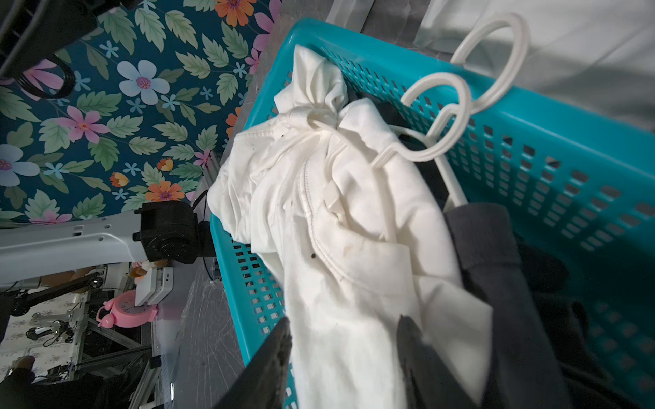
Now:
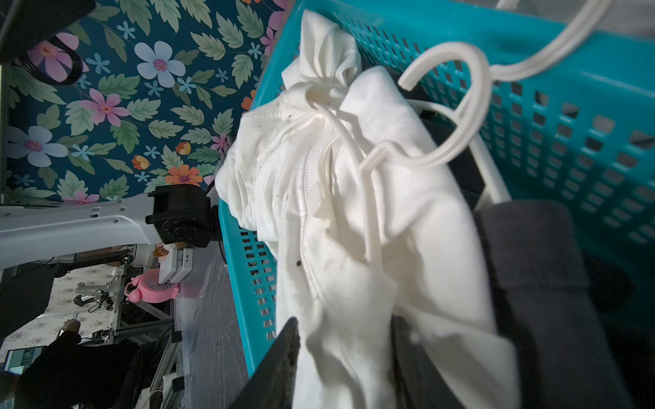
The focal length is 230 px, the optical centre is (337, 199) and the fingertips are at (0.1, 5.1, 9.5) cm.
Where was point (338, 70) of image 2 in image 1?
[328, 97]
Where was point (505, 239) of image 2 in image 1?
[463, 232]
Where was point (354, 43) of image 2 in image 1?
[340, 73]
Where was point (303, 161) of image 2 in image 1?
[303, 170]
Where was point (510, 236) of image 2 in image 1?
[466, 229]
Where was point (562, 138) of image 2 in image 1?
[506, 158]
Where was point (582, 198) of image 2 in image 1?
[527, 204]
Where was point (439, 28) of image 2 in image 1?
[410, 71]
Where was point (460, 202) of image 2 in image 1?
[434, 207]
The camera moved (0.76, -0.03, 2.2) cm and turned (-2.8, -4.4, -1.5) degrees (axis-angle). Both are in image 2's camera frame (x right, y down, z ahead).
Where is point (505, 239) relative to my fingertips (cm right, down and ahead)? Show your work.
Match in image 1: (463, 232)
Lens distortion: small
Without the rotation = (463, 232) rotated by (2.8, 4.4, 1.5) degrees = (485, 226)
Disparity in x = 485 - 505 = -20 px
Pixels from centre = 485 - 337 = 148 px
Depth = (focal length × move right - pixels from centre × move ahead) / disparity = (230 × 0.76 - 148 × 2.2) / (-20) = (174.8 - 325.6) / (-20) = -150.8 / (-20) = 7.5 cm
Right of the camera = (x - centre x) × depth / focal length = (505 - 337) × 7.5 / 230 = 5.5 cm
Down from the camera = (y - centre y) × depth / focal length = (239 - 199) × 7.5 / 230 = 1.3 cm
From the fingertips = (right, down, depth) - fingertips = (5.5, 1.3, 7.5) - (0.1, 5.1, 9.5) = (5.4, -3.8, -2.0) cm
Between the fingers? no
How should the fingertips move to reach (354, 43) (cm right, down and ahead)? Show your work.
Match in image 1: (340, 73)
Lens distortion: small
Without the rotation = (340, 73) rotated by (2.8, 4.4, 1.5) degrees = (362, 58)
Disparity in y = 58 - 43 = 15 px
Pixels from centre = 58 - 199 = -141 px
Depth = (focal length × move down - pixels from centre × move ahead) / disparity = (230 × (-0.03) - (-141) × 2.2) / 15 = (-6.9 - (-310.2)) / 15 = 303.3 / 15 = 20.2 cm
Right of the camera ≈ 1.4 cm
Down from the camera ≈ -12.8 cm
From the fingertips = (right, down, depth) - fingertips = (1.4, -12.8, 20.2) - (0.1, 5.1, 9.5) = (1.3, -17.9, 10.7) cm
Between the fingers? no
